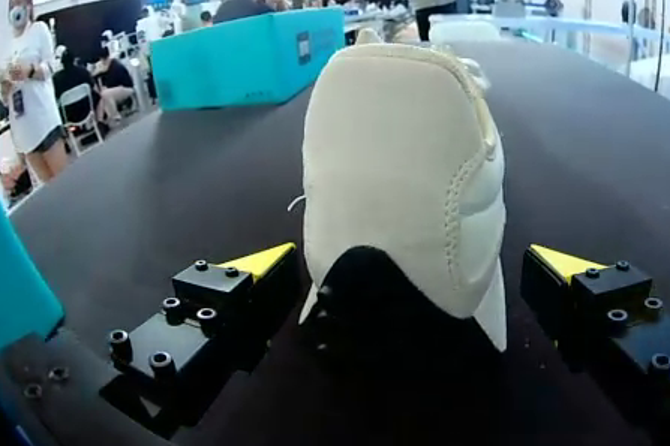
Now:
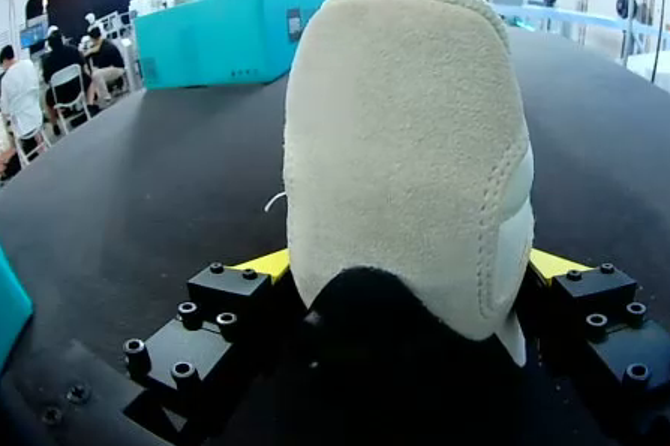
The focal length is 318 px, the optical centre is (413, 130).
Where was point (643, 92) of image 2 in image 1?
[640, 98]
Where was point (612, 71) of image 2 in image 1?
[613, 80]
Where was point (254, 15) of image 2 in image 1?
[266, 40]
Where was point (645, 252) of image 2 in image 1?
[630, 248]
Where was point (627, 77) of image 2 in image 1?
[625, 84]
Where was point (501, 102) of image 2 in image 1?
[466, 125]
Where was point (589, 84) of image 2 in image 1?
[587, 94]
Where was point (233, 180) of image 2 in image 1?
[254, 194]
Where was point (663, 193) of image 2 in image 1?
[651, 195]
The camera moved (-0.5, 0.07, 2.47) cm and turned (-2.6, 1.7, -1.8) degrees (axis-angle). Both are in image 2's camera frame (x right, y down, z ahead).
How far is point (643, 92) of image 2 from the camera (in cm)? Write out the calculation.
Same point in image 1: (640, 98)
Lens distortion: too large to triangulate
Depth ≈ 41.0 cm
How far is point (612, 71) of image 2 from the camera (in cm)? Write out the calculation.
Same point in image 1: (613, 80)
Lens distortion: too large to triangulate
Depth ≈ 51.3 cm
